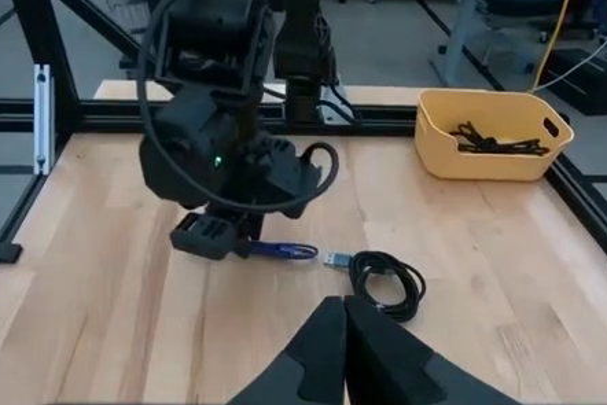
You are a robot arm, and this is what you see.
**Question:** Please tell me how long the yellow bin at x=512, y=117 is.
**Answer:** approximately 21 centimeters

**Question:** What depth would a depth sensor at the camera report for the yellow bin at x=512, y=117?
**Answer:** approximately 69 centimeters

